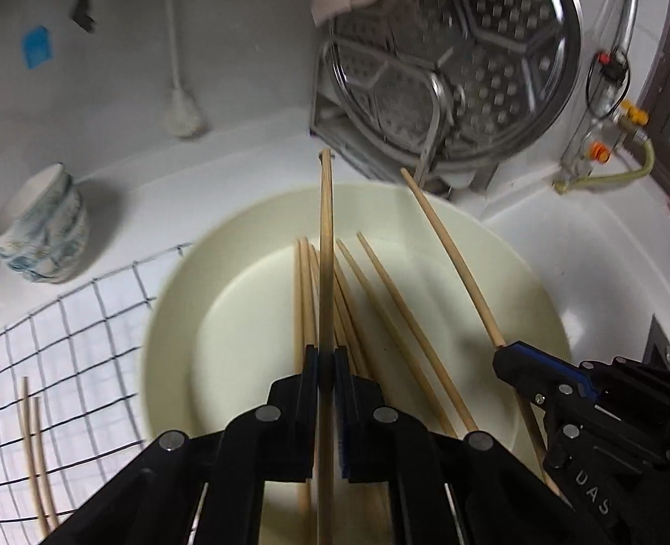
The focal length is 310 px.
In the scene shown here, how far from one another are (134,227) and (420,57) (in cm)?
36.7

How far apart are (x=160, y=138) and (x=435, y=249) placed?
13.97 inches

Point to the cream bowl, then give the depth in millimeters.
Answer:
[175,292], 181 millimeters

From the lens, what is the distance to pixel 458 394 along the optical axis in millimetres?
207

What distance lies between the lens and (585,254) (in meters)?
0.375

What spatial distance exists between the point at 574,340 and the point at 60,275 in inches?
22.66

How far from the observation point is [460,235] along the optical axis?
25.7 cm

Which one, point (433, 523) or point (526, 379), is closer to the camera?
point (433, 523)

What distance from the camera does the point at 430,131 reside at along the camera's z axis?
26.2cm

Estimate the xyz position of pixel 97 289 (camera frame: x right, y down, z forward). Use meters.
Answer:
(-0.223, 0.015, 0.226)

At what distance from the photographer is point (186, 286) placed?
0.630 ft

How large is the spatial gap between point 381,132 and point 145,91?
29.1cm

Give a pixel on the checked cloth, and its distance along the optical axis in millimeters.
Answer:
(75,342), 206 millimeters

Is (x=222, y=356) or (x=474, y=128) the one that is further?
(x=474, y=128)

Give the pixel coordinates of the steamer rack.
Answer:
[452, 55]

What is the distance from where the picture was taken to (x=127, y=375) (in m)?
0.205

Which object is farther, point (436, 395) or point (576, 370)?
point (436, 395)

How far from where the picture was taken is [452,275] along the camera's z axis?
0.276m

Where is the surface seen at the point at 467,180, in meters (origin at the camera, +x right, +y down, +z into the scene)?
(0.134, -0.093, 0.281)

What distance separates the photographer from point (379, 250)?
283mm
